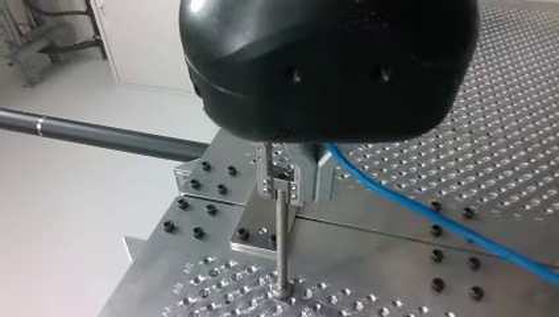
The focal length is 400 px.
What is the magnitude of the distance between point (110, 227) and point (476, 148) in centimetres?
118.1

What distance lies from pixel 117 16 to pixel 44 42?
1.724 feet

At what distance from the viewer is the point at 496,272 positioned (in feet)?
1.12

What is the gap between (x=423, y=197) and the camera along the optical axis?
0.41 metres

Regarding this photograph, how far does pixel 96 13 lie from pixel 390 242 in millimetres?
1730

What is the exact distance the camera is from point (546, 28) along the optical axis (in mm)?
731

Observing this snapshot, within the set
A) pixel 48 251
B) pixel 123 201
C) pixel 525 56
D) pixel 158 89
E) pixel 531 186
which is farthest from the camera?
pixel 158 89

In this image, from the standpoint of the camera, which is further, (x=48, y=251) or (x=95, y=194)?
(x=95, y=194)

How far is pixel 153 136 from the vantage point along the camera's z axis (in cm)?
52.8

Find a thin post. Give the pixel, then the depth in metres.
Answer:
(282,243), 0.286 metres

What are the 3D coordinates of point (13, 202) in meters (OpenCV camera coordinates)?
(-0.941, 0.111, 1.399)

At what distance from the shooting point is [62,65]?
205.8 centimetres

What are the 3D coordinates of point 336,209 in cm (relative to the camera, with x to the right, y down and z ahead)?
(5.3, 3.8, 39.8)

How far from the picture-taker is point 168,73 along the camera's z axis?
5.834 ft

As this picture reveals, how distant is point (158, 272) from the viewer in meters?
0.34

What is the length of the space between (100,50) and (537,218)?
7.157ft

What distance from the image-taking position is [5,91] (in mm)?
1881

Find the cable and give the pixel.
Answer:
(422,211)

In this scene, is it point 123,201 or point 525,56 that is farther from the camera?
point 123,201
